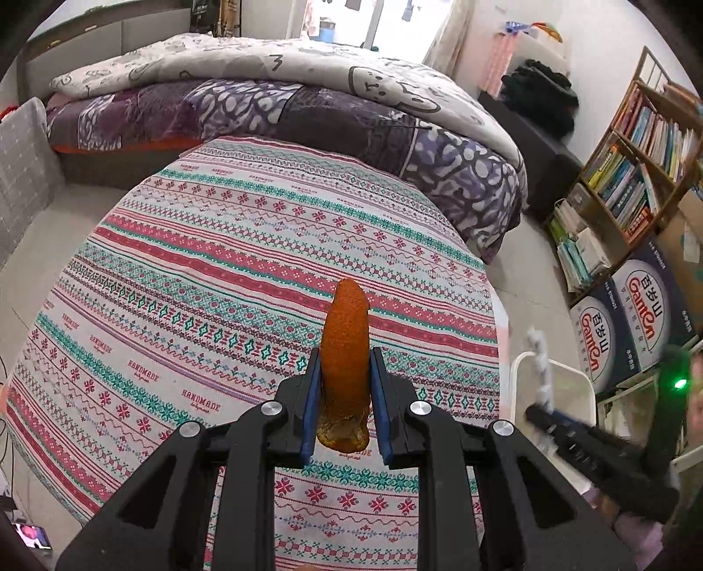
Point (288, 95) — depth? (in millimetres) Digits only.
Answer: 450
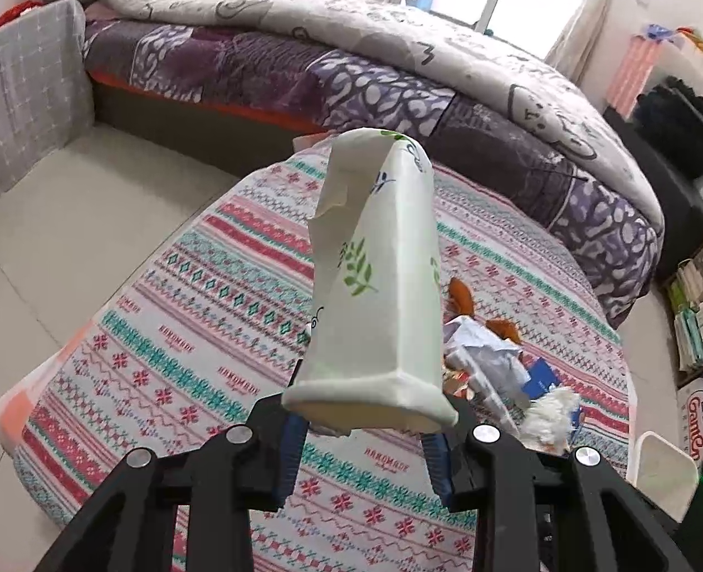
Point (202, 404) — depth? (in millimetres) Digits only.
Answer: 257
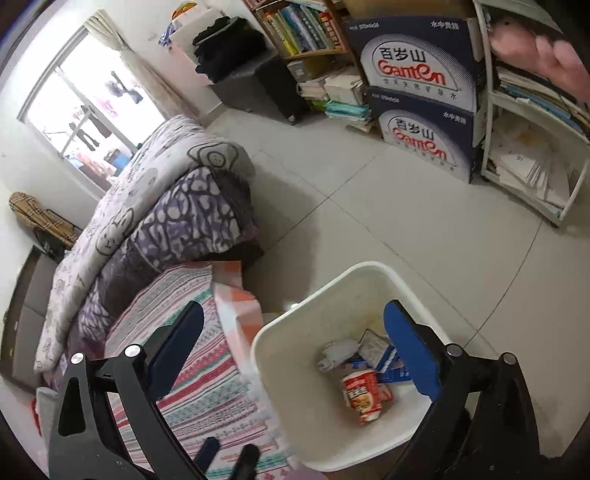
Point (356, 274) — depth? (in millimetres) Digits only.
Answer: 291
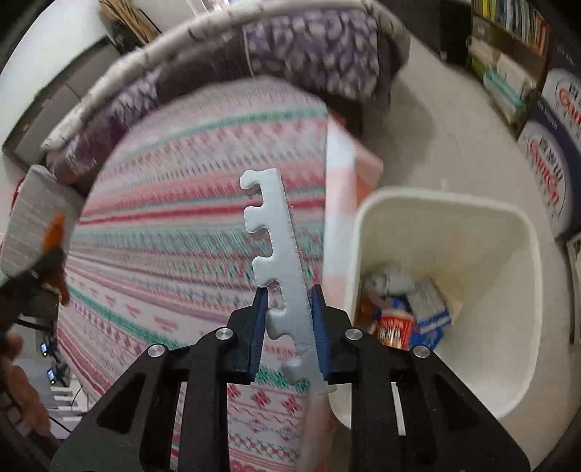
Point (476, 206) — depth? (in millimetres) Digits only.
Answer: 170
